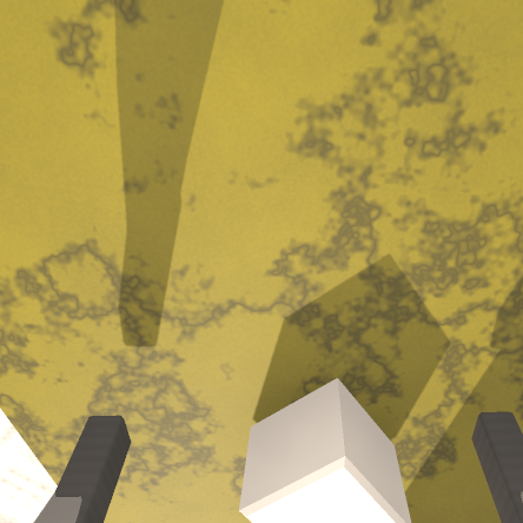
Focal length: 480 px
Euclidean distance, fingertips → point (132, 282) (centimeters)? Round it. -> roughly 5 centimeters
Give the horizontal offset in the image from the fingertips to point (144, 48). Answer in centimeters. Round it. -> left: 3 centimeters
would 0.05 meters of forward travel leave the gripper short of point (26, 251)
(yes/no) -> no
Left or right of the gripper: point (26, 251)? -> left
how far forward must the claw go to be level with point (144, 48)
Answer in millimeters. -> roughly 26 millimeters
